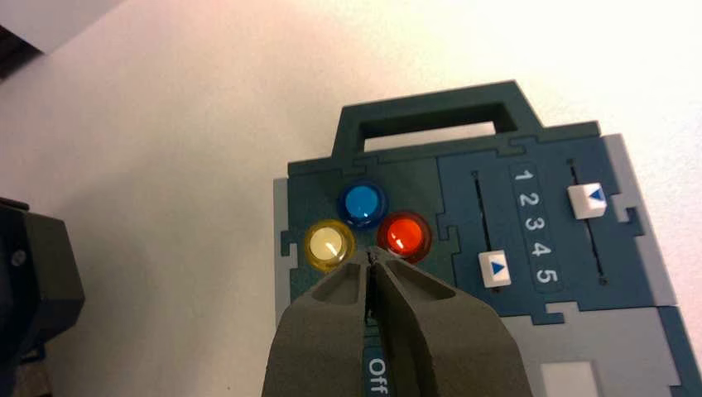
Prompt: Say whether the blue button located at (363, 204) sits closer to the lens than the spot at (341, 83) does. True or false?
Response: True.

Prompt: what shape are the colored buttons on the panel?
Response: round

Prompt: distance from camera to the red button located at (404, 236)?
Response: Estimated at 0.205 meters.

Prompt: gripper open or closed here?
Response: closed, or nearly so

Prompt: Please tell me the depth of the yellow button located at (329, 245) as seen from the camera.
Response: Roughly 0.212 meters from the viewpoint.

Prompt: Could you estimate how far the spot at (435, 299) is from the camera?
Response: Close to 0.088 meters.

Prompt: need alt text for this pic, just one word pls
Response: Taskboard

